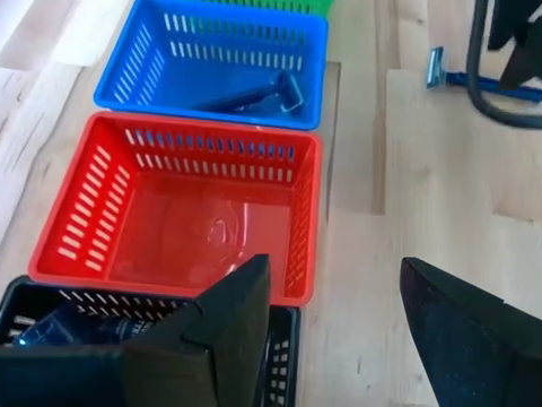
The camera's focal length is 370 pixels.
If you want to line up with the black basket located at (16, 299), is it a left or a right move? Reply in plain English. Should be left.
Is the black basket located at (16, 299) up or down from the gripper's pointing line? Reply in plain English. Shift down.
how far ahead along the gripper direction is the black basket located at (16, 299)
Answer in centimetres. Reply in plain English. I'd say 6.5 cm.
